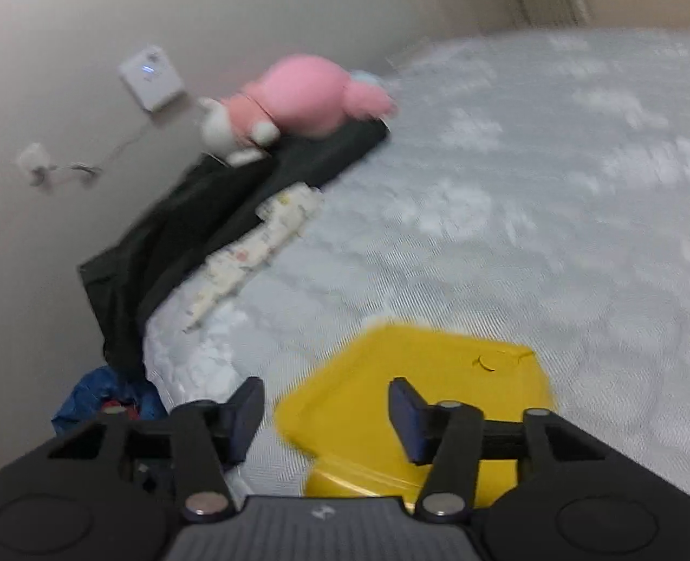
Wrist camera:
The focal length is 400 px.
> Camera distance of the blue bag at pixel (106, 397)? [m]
That's 0.941 m.
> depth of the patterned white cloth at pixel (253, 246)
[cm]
I'd say 66.3 cm.
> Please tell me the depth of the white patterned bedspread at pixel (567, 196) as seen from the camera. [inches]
That's 17.4 in.
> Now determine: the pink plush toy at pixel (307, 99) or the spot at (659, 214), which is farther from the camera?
The pink plush toy at pixel (307, 99) is more distant.
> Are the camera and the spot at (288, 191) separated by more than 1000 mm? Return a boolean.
False
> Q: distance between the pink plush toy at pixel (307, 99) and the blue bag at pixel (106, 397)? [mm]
Just about 948 mm.
